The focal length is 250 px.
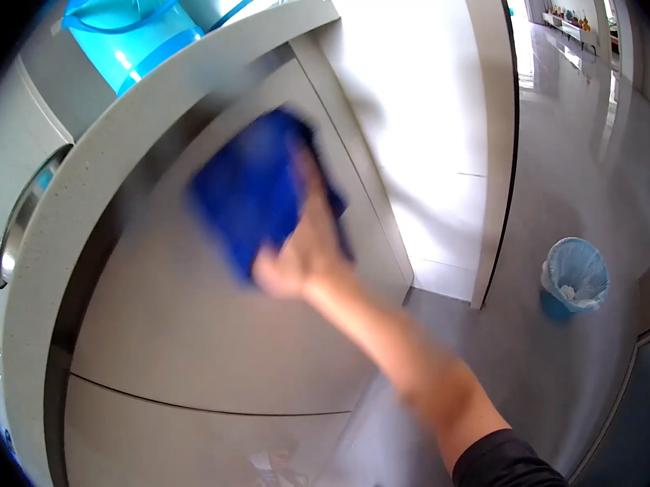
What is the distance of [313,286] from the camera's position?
255mm

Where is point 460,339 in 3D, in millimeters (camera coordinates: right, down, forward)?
(417, 295, 647)

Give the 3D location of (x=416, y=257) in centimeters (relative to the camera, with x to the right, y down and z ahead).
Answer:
(22.7, 3.4, 59.6)

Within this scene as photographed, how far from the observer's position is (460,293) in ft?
2.116

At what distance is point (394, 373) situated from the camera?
10.16 inches

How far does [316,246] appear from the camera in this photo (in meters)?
0.255

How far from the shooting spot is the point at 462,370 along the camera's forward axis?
23.3 cm

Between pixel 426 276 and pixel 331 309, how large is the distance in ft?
1.576

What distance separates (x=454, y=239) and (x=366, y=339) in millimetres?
314

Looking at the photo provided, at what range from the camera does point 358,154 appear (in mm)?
356

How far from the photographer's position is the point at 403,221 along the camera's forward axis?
49.8 centimetres

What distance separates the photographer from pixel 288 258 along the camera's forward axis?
9.26 inches

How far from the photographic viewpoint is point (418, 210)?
1.487 ft

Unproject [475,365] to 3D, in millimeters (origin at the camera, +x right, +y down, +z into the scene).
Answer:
(452, 369, 591)
